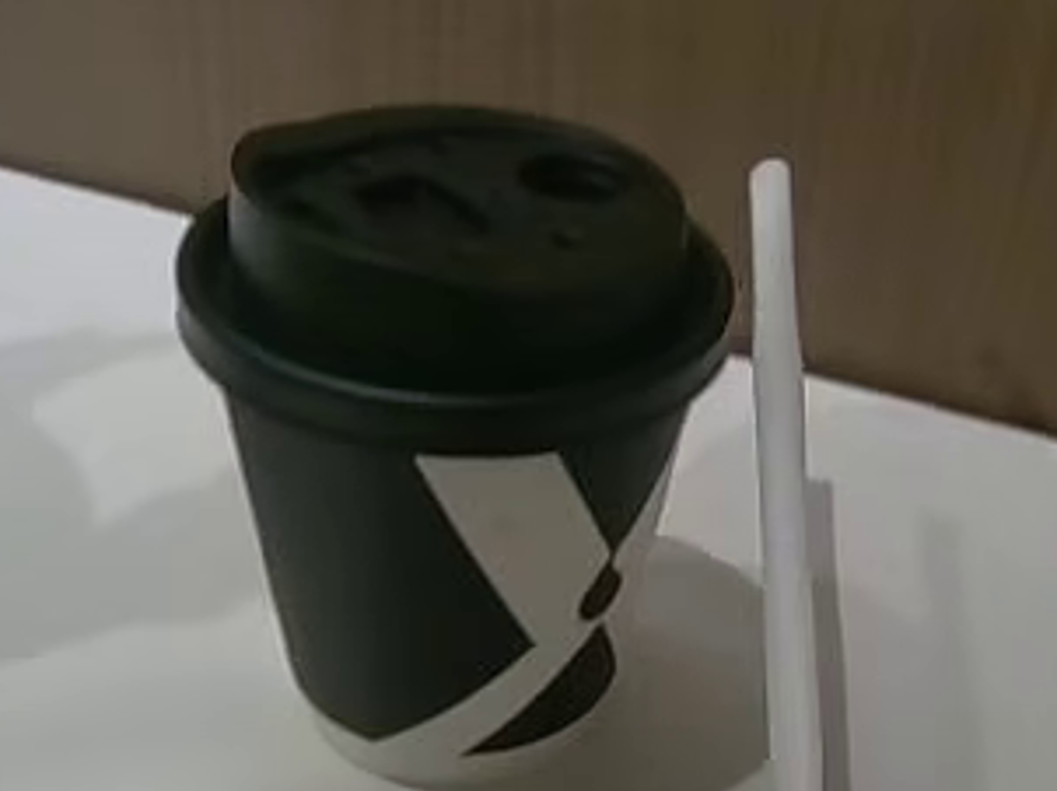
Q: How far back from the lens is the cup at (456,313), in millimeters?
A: 192 millimeters
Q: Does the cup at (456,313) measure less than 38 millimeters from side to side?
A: no
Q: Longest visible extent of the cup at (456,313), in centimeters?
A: 11.4 centimeters
